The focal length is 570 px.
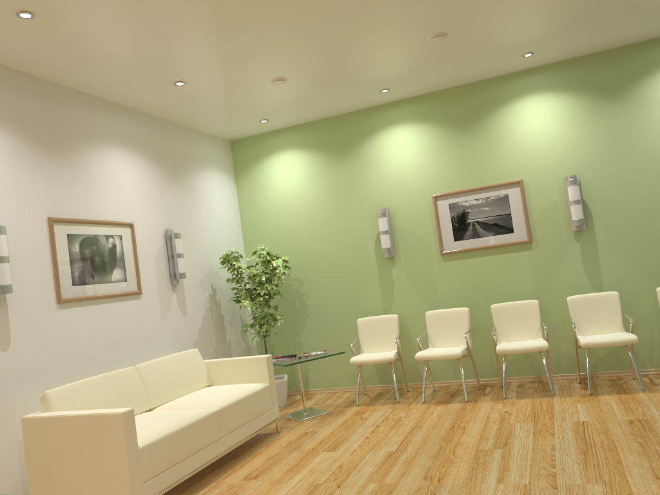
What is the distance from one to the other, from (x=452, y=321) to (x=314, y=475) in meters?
2.70

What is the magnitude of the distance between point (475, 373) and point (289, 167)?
3.32 metres

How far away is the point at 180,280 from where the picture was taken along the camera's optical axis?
609 centimetres

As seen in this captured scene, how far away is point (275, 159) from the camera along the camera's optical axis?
23.9ft

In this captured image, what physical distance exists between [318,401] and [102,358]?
2610 mm

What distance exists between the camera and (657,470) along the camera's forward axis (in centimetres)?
342

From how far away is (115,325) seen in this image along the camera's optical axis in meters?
5.10

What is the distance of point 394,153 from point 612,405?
3.49 metres

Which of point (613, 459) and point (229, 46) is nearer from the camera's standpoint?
point (613, 459)

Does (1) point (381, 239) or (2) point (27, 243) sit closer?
(2) point (27, 243)

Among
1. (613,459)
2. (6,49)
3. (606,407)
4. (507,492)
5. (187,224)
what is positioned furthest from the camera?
(187,224)

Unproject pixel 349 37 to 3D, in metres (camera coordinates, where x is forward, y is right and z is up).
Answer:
(4.75, 0.16, 1.74)

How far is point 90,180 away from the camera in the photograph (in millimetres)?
5068

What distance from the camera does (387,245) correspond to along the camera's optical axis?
21.7ft

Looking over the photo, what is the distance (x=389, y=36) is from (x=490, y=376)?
3773mm

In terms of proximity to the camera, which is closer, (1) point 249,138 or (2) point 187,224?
(2) point 187,224

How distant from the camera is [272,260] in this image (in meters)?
6.78

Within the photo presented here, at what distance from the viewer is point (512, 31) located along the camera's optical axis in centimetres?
509

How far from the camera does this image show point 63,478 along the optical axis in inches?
148

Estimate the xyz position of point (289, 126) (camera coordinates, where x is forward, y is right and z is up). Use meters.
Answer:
(7.21, -0.51, 1.53)

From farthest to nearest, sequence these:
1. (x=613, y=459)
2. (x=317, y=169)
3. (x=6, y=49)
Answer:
(x=317, y=169) > (x=6, y=49) > (x=613, y=459)

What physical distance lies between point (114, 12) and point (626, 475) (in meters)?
4.36

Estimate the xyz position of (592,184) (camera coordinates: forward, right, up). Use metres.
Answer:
(5.97, 2.74, 0.66)
